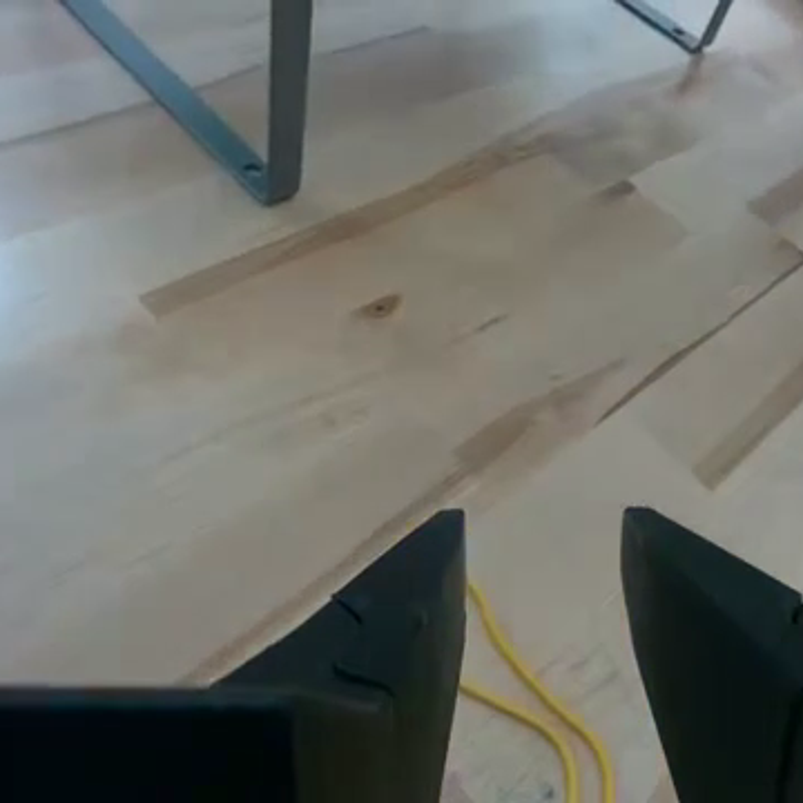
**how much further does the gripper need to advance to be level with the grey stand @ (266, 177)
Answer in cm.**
18.7 cm

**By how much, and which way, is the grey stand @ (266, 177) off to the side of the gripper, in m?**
left: 0.092 m

